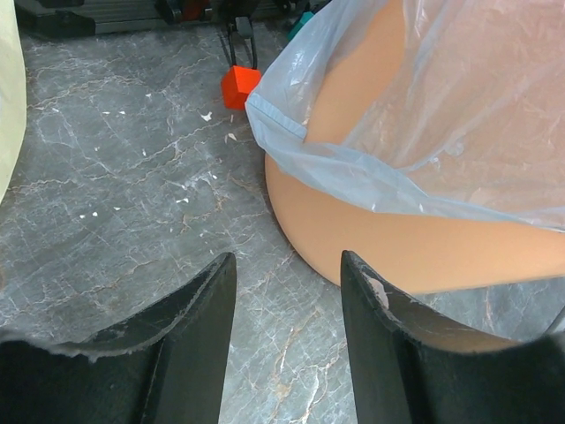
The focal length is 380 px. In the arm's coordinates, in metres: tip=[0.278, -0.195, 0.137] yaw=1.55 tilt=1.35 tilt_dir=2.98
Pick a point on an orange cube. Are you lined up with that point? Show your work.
Orange cube: at (240, 79)
Spot straight below the gripper: (180, 310)
Gap right in the picture ≈ 0.017 m
Gap up in the picture ≈ 0.180 m
Picture right, in the arm's axes = (cos(yaw), sin(yaw)) = (cos(1.55), sin(1.55)) = (0.021, 1.000)
Picture up, in the arm's axes = (-sin(yaw), cos(yaw)) = (-1.000, 0.021)
Move = gap right × picture right + gap up × picture up = 0.017 × (0.021, 1.000) + 0.180 × (-1.000, 0.021) = (-0.180, 0.021) m
Target = tip + move = (0.278, -0.195) + (-0.180, 0.021) = (0.098, -0.174) m
Distance to move = √((-0.180)² + 0.021²) = 0.181 m
Lined up (within 0.02 m)? 0.181 ≥ 0.02, so no
